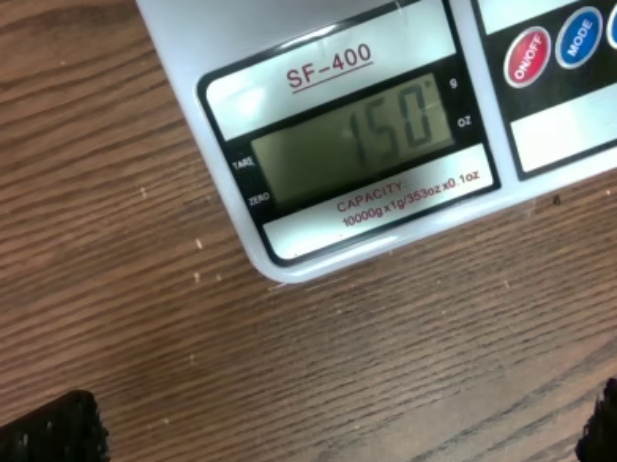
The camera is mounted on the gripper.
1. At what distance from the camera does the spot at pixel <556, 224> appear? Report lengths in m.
0.156
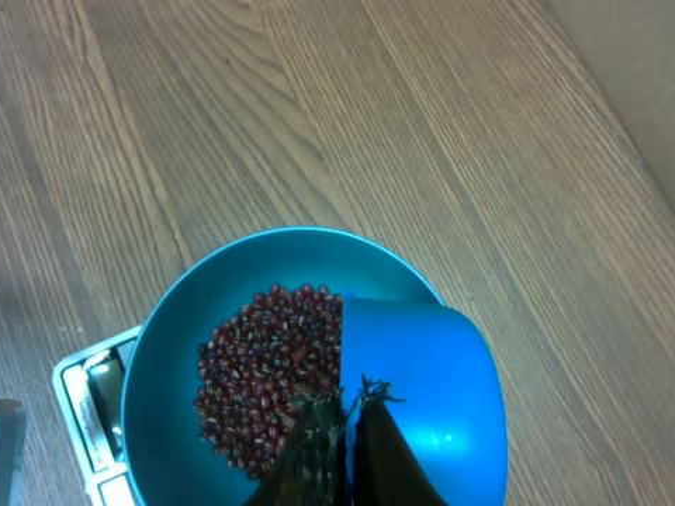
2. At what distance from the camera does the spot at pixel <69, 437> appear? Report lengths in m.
0.299
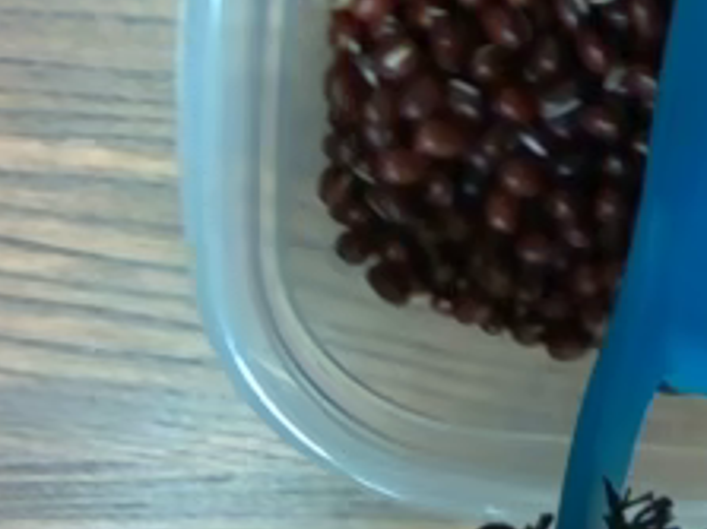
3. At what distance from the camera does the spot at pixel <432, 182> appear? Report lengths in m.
0.154
